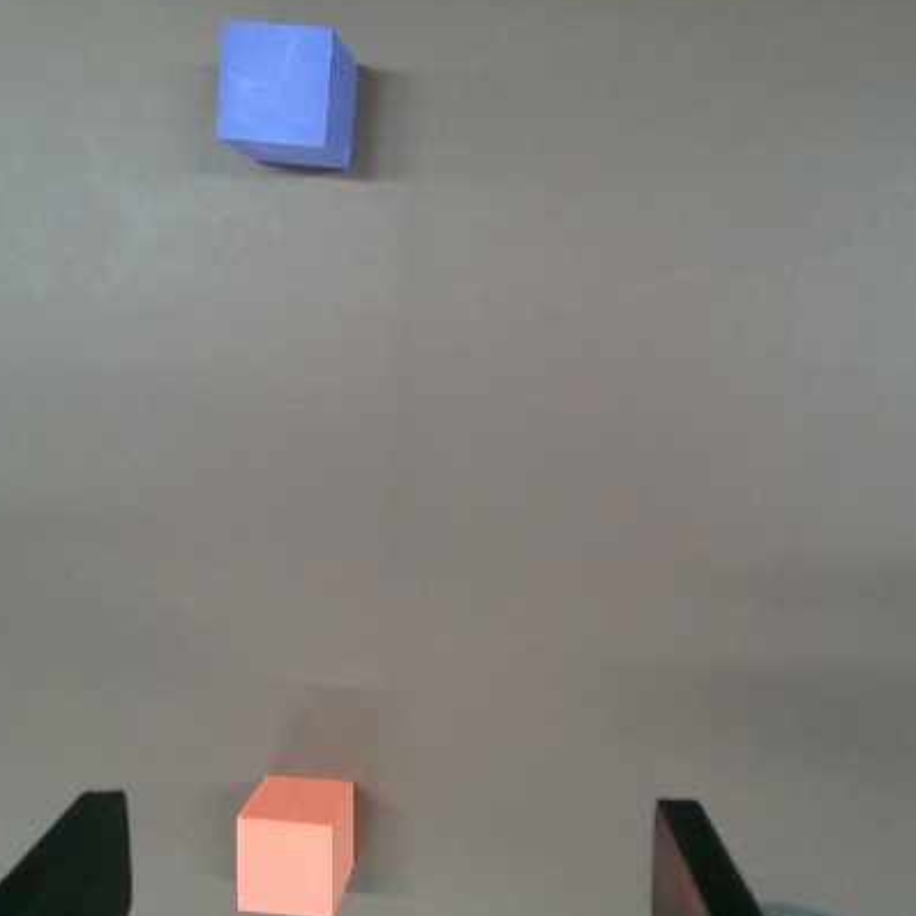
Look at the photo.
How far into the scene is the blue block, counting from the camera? 466 mm.
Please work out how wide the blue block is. 73 mm.
